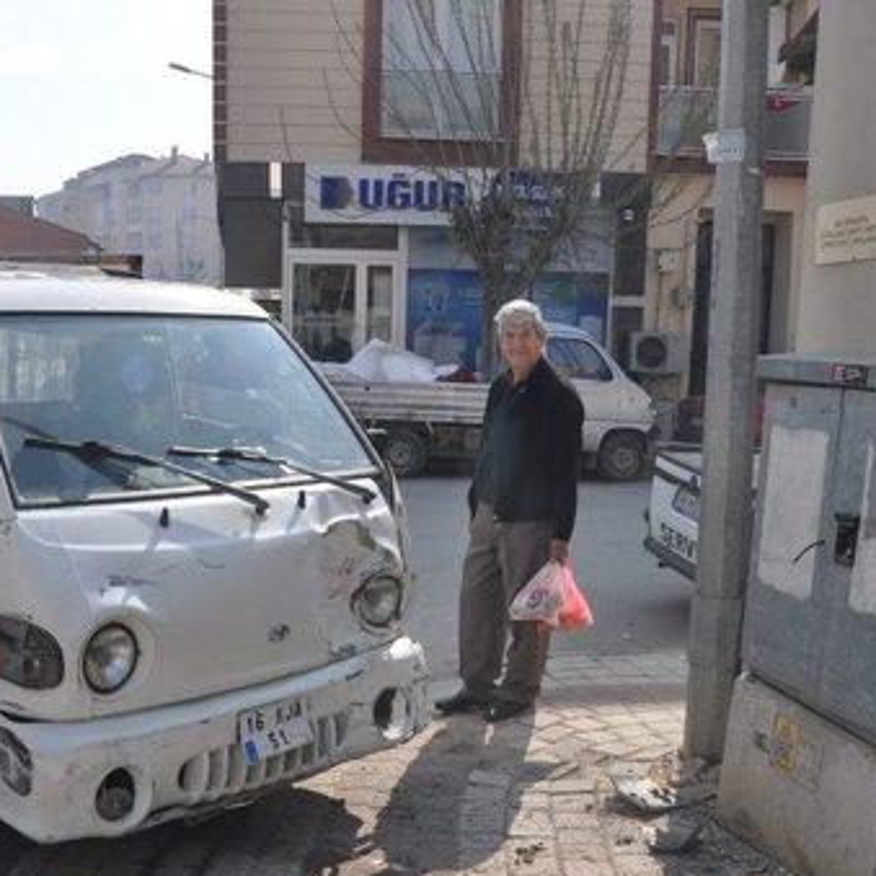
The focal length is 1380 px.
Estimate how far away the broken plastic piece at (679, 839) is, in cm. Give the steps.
Opposite edges: (649, 837), (702, 837)
True size ≈ 18.1 cm
Size in the image = 702 − 649 = 53 px
Distance from the camera = focal length × true size ÷ size in the image = 1380 × 18.1 ÷ 53 = 471.3 cm
